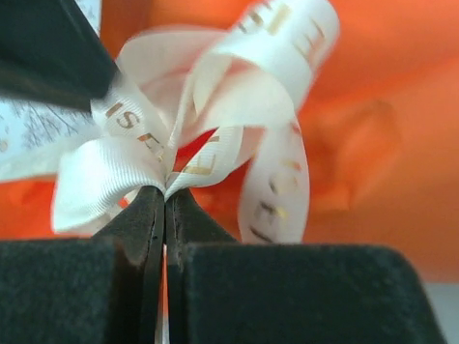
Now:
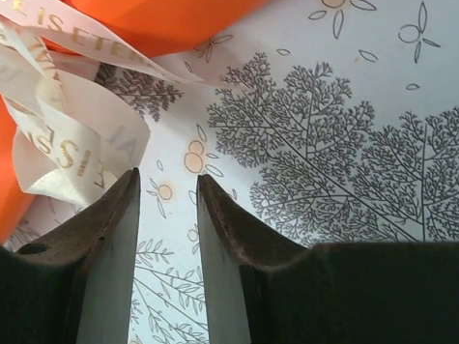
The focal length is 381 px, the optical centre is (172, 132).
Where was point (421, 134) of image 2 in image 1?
out of view
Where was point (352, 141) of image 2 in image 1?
out of view
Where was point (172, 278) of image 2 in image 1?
out of view
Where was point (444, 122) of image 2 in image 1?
out of view
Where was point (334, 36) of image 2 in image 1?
out of view
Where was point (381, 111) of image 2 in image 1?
out of view
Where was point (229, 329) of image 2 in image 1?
on the gripper
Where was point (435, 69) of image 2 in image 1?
out of view
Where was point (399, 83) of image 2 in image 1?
out of view
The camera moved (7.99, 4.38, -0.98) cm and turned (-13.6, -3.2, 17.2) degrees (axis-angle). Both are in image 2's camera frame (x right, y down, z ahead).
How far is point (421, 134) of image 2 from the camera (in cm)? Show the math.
Same point in image 1: out of view, so can't triangulate
Depth by eye ≈ 13.8 cm
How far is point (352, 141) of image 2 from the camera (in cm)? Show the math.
Same point in image 1: out of view, so can't triangulate
Depth by eye ≈ 15.0 cm
